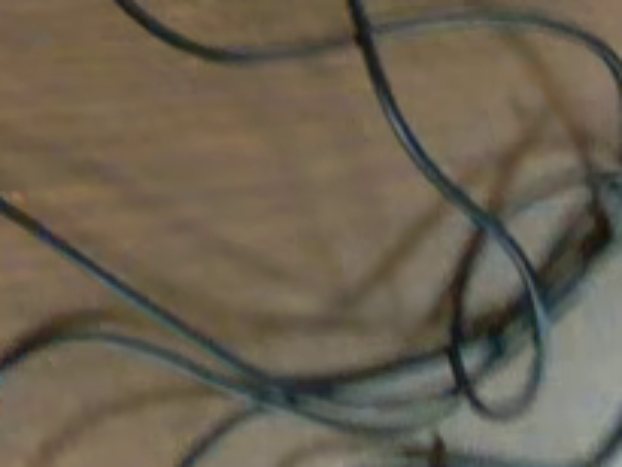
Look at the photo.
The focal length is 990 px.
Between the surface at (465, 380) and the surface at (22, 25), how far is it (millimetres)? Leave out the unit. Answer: 164
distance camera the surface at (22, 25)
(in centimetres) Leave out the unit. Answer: 25.5
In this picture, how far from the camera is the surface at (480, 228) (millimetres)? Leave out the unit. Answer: 299
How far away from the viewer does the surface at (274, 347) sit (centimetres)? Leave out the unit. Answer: 28.4
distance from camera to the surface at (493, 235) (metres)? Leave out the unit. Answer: 0.299
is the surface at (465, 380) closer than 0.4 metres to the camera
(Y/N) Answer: Y
